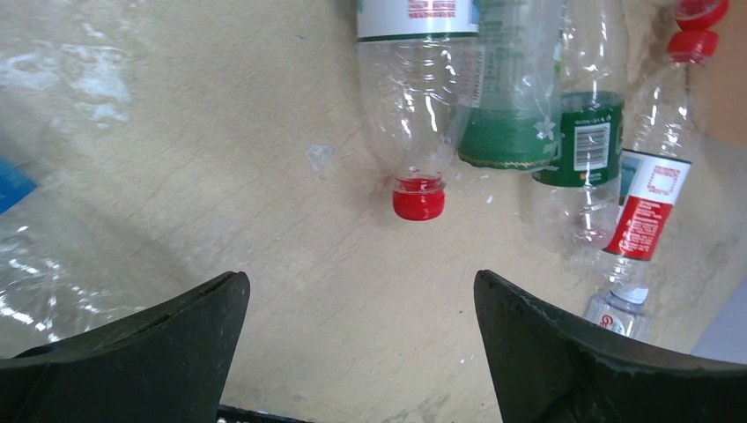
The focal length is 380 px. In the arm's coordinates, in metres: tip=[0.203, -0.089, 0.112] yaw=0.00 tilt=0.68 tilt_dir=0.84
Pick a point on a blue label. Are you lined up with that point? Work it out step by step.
Blue label: at (17, 185)
Where the gripper would land if lowered vertically: (286, 202)
Error right in the image ≈ -0.115 m
Error up in the image ≈ 0.031 m
Image right, in the arm's axes = (cos(yaw), sin(yaw)) = (cos(0.00), sin(0.00)) = (1.000, 0.000)
Image up, in the arm's axes = (-sin(yaw), cos(yaw)) = (0.000, 1.000)
Move = error right × image right + error up × image up = -0.115 × (1.000, 0.000) + 0.031 × (0.000, 1.000) = (-0.115, 0.031) m
New position = tip + move = (0.203, -0.089) + (-0.115, 0.031) = (0.088, -0.058) m
Length of the move = √((-0.115)² + 0.031²) = 0.119 m
Lined up (within 0.02 m)? 0.119 ≥ 0.02, so no
